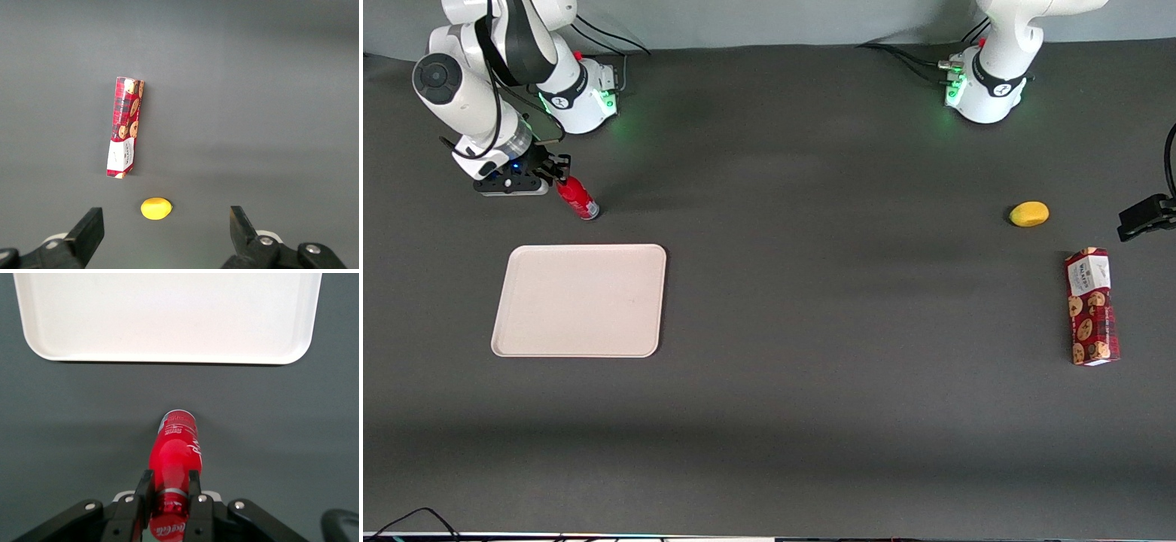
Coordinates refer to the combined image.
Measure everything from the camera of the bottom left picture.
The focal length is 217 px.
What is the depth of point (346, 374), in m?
0.316
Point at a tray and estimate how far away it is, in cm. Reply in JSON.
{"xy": [169, 357], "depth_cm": 30.3}
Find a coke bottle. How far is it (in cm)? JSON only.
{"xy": [174, 464], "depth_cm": 16.6}
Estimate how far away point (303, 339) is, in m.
0.300
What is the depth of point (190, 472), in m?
0.143
